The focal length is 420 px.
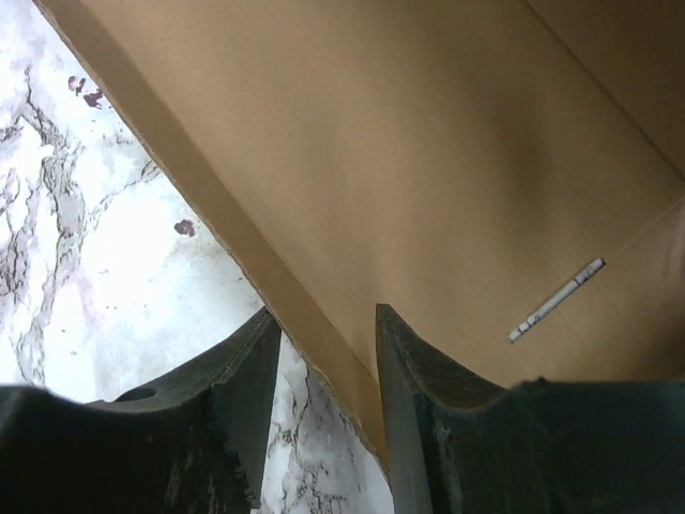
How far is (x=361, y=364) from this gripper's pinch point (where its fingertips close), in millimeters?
50

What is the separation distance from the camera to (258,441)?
0.350 feet

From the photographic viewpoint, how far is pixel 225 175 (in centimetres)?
19.9

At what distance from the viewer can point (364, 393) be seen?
185 millimetres

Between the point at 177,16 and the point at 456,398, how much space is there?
0.220 metres

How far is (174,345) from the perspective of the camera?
18.6 centimetres

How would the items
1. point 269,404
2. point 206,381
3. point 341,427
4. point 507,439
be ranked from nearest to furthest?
point 507,439
point 206,381
point 269,404
point 341,427

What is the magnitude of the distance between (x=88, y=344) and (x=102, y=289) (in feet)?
0.081

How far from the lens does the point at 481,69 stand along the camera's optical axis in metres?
0.188

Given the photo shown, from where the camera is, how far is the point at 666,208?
17.8 cm

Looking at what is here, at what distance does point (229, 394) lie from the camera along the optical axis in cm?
8.2

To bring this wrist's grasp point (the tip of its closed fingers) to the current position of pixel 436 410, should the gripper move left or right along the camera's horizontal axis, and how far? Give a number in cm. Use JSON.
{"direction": "right", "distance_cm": 1.9}

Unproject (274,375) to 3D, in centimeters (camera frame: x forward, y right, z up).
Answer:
(12.6, -2.2, -3.5)

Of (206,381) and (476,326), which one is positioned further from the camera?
(476,326)

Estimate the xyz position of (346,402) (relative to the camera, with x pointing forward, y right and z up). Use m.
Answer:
(0.180, 0.000, -0.061)

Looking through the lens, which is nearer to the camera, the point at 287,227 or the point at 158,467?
the point at 158,467

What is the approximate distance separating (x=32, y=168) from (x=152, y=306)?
0.088 m

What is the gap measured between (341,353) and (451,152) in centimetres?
10.3

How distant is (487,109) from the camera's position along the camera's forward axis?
0.188 metres

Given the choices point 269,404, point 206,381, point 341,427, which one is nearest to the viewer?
point 206,381

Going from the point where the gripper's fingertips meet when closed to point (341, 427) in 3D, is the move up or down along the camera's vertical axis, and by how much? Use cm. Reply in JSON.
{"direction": "down", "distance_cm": 5.4}

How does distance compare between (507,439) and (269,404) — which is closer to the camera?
(507,439)

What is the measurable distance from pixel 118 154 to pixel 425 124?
14.4 cm

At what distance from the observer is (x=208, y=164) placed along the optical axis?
0.655ft

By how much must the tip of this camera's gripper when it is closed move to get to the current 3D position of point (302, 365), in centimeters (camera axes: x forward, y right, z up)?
(3.8, -1.4, -2.7)

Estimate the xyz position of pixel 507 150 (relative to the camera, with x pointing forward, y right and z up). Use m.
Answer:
(0.186, 0.072, 0.049)

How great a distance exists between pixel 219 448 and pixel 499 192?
15.8 cm
